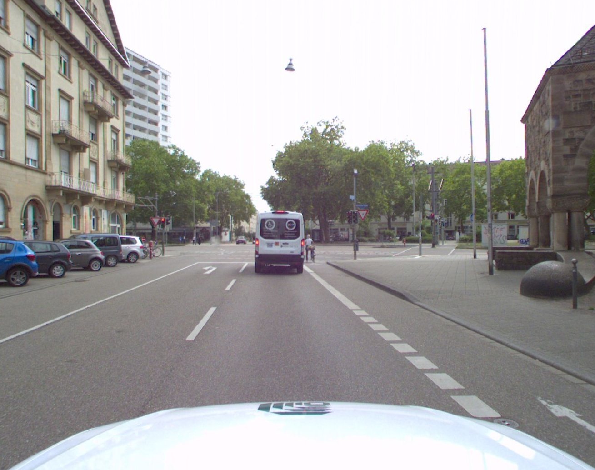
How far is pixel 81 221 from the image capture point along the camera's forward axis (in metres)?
33.2

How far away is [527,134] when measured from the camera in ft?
68.7

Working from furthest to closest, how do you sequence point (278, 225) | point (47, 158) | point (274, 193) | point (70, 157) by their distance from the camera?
point (274, 193)
point (70, 157)
point (47, 158)
point (278, 225)

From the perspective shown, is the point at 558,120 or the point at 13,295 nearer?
the point at 13,295

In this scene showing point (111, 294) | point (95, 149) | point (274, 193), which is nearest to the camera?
point (111, 294)

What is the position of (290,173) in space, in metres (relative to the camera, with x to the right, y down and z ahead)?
(-1.22, -9.56, 69.69)

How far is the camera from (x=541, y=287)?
967 centimetres

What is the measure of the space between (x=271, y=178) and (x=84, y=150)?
1751 inches

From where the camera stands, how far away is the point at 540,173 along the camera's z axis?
1769 cm

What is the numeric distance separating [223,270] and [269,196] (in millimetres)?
53168

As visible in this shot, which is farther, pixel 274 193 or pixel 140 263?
pixel 274 193

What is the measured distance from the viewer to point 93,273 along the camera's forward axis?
64.9 feet

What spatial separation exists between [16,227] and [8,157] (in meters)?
3.91

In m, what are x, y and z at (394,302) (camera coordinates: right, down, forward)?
(2.20, 1.53, 10.18)

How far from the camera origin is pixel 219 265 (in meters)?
24.0

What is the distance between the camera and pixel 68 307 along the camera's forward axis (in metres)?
9.74

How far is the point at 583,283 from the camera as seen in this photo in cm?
961

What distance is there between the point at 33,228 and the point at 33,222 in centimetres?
109

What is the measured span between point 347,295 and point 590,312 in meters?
5.20

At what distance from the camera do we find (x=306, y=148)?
70.3 meters

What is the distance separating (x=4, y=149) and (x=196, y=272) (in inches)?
551

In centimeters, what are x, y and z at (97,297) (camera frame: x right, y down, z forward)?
(-540, 164, 1171)

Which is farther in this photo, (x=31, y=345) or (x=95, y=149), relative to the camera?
(x=95, y=149)
